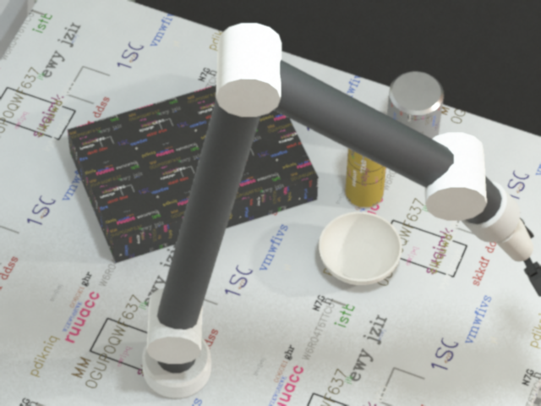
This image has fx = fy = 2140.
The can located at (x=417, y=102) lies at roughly two hundred eighty-nine centimetres from the camera.
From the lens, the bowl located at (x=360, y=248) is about two hundred eighty-eight centimetres away.
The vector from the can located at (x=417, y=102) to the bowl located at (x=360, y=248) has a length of twenty-one centimetres.
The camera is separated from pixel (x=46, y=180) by two hundred ninety-five centimetres.
